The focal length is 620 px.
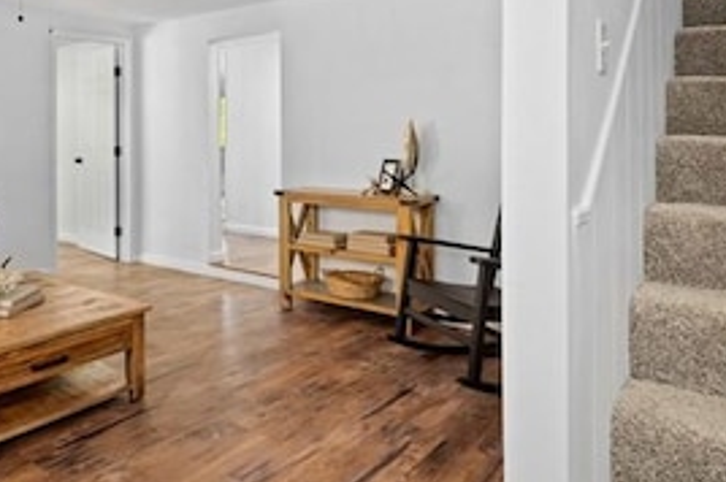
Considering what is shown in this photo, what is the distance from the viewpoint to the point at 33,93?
437 centimetres

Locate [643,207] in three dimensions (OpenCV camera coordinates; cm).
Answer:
(78, -13, 218)

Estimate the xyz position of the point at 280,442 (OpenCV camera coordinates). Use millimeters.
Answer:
(-361, 746, 2494)

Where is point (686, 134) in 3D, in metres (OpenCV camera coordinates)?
(1.06, -0.41, 2.53)

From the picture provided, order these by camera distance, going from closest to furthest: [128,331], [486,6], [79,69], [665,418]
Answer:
[665,418]
[128,331]
[486,6]
[79,69]

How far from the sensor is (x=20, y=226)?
4444mm

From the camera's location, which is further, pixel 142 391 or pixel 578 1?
pixel 142 391

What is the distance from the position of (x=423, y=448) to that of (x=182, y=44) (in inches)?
153

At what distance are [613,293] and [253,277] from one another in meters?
3.49

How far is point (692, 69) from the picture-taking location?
2666mm

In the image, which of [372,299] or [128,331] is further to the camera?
[372,299]

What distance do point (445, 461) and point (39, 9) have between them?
164 inches

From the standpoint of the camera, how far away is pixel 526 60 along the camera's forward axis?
55.8 inches

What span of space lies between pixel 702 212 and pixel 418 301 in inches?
62.7

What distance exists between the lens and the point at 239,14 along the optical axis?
186 inches

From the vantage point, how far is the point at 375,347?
364cm

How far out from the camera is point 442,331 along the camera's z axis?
3.77 meters

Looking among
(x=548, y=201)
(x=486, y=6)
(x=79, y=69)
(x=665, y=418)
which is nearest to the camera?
(x=548, y=201)

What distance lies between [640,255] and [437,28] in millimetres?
2405

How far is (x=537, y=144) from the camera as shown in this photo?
4.71 feet

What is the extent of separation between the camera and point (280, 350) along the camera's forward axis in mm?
3487

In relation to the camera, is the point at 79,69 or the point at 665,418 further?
the point at 79,69

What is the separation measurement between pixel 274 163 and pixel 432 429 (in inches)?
182
